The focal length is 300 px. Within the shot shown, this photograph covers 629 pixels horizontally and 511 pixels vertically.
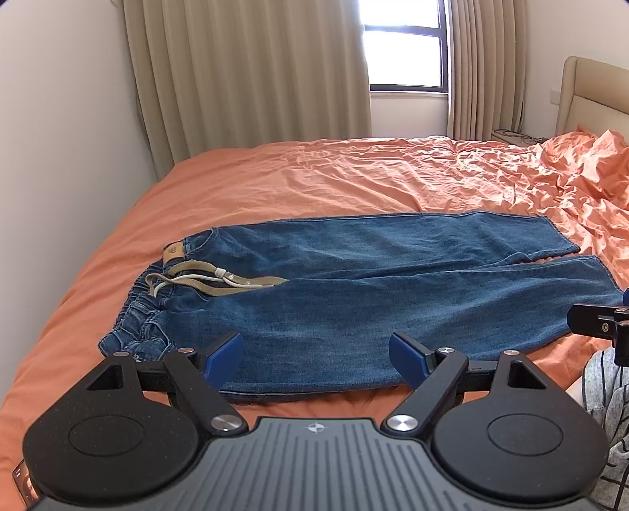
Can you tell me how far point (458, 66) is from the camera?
1427 millimetres

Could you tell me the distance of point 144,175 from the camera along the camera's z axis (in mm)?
1582

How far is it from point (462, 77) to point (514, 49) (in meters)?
0.545

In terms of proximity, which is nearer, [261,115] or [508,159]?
[508,159]

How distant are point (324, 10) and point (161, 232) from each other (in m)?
1.475

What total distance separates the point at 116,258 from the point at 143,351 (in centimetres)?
32.3

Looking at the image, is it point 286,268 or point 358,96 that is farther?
point 358,96

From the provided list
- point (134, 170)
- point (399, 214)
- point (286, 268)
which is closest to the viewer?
point (286, 268)

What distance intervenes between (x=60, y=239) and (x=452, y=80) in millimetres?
2215

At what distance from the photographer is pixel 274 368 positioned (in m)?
0.342

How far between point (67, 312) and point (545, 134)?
246.7 cm

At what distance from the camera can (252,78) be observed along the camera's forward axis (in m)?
1.432

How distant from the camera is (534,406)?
54 mm

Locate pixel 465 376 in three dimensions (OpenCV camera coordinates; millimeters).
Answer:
(52, 41, 87)

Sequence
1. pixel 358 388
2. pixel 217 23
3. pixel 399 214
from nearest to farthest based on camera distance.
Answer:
pixel 358 388, pixel 399 214, pixel 217 23

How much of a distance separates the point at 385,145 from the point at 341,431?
1.162 metres

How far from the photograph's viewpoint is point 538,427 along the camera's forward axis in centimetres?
4.6

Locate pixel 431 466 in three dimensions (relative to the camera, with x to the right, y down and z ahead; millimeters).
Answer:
(23, 41, 45)

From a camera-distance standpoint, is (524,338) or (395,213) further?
(395,213)

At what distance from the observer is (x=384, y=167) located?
2.913 ft

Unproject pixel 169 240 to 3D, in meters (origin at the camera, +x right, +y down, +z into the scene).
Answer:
(-0.324, -0.034, 0.616)

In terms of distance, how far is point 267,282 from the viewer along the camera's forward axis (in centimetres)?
46.6

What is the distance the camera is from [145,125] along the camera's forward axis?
4.896 feet
